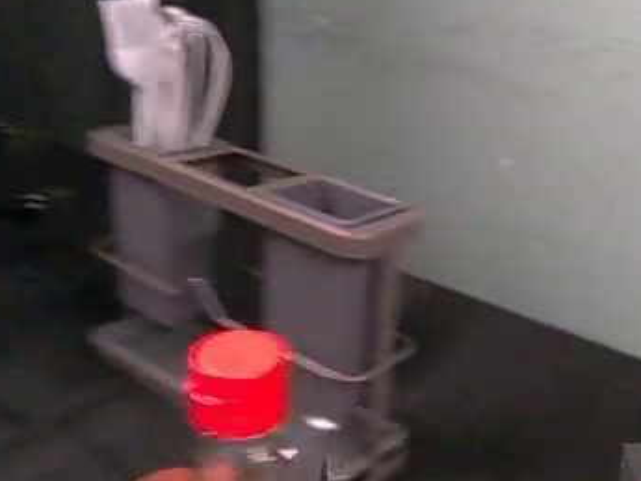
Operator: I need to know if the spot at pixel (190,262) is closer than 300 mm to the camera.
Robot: Nope
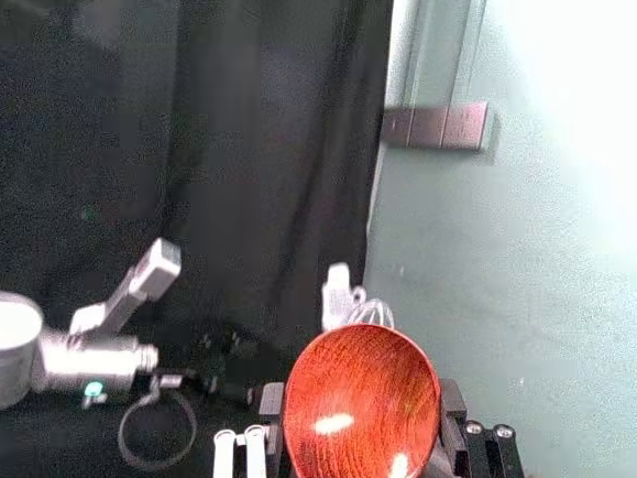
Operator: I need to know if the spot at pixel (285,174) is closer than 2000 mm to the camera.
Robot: Yep
